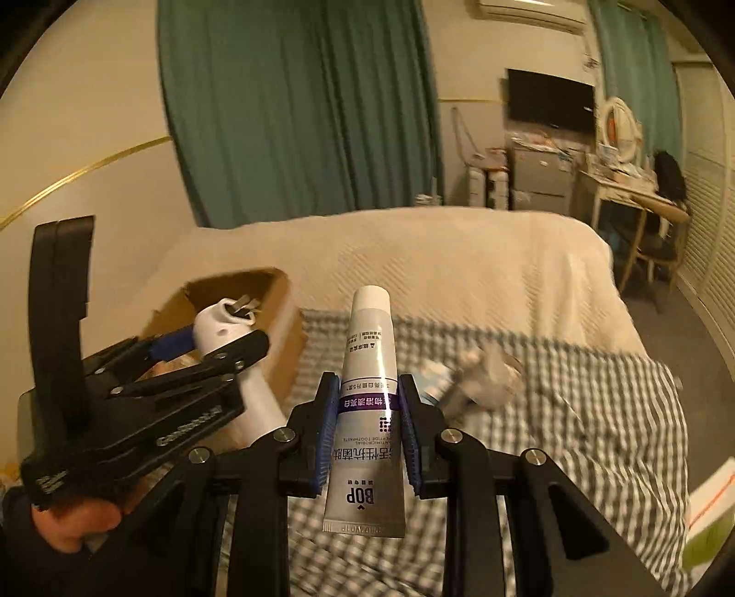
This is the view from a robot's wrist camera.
How far away does the white BOP toothpaste tube sit from the point where this was shot? Measure in cm. A rough figure will do. Return JSON.
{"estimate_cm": 11}
Could you estimate how far the box near <276, 317> is from the camera? Measure in cm. A rough figure will do. Return JSON.
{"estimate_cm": 36}
